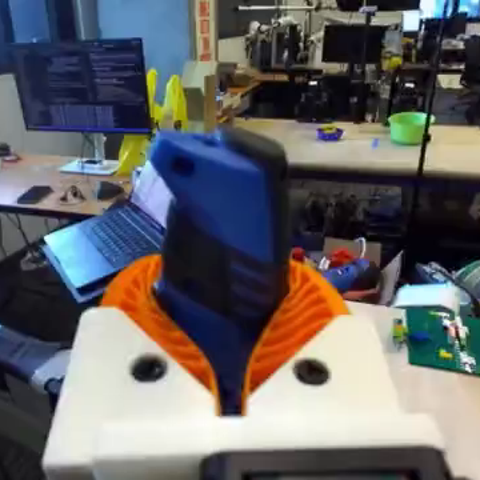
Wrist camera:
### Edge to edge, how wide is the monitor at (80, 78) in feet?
1.1

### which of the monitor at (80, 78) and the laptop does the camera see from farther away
monitor

